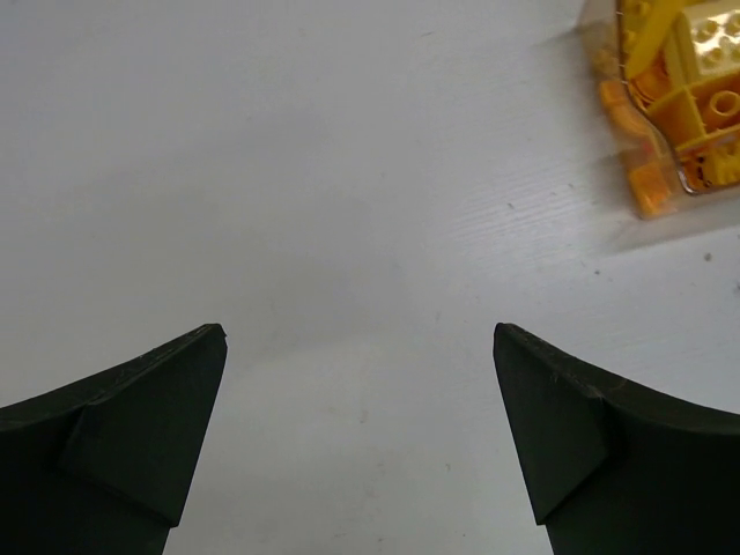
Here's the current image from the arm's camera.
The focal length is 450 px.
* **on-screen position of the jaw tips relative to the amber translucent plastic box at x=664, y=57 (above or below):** below
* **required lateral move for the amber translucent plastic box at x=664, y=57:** right
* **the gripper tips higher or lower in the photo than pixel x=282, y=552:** higher
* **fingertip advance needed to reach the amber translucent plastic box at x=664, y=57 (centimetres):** 21
